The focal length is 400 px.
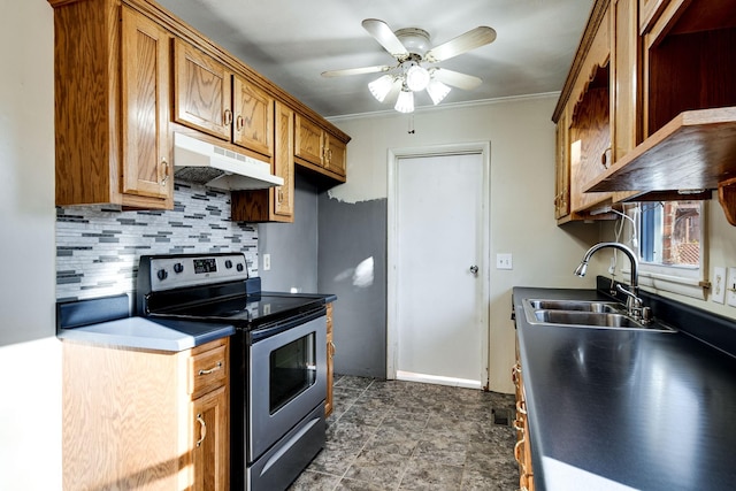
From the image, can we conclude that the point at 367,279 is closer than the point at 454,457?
No

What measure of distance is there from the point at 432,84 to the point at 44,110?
5.70 feet

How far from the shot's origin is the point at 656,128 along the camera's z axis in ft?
3.21

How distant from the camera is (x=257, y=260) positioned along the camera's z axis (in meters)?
2.79

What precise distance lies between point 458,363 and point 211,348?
2.30m

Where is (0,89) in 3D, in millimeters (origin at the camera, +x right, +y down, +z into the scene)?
(-1270, -541, 1383)

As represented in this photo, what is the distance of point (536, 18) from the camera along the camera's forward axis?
6.42ft

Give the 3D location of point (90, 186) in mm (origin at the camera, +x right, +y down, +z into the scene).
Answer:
(-1031, -218, 1485)

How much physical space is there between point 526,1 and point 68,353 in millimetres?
2433

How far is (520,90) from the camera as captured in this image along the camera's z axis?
2.90 metres

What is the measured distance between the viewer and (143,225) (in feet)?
6.25

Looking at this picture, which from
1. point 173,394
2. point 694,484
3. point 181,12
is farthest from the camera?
point 181,12

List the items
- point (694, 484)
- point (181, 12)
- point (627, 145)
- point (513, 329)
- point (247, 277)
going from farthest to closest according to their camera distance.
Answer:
point (513, 329)
point (247, 277)
point (181, 12)
point (627, 145)
point (694, 484)

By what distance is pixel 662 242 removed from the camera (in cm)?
195

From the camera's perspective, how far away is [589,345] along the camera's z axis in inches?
51.3

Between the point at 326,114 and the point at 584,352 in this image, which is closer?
the point at 584,352

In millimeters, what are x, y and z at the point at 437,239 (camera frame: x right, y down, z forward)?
(581, -48, 3340)

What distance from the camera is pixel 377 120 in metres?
3.44

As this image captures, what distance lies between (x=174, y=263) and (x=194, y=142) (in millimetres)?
631

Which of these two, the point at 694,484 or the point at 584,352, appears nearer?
the point at 694,484

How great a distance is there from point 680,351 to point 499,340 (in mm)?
1937

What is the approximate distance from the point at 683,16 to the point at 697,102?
22 centimetres

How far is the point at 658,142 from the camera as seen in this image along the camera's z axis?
0.67 m
